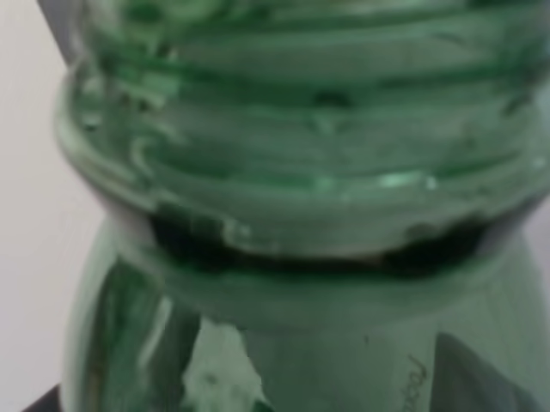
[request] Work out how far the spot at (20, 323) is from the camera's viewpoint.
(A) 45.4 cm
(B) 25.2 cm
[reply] B
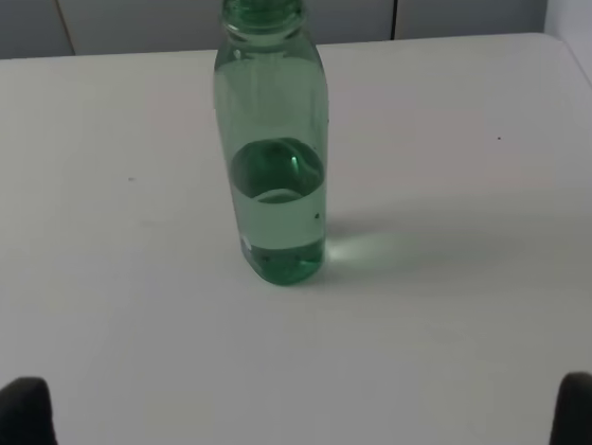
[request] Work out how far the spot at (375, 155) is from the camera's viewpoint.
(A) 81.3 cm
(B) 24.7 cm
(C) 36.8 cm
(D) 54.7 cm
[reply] D
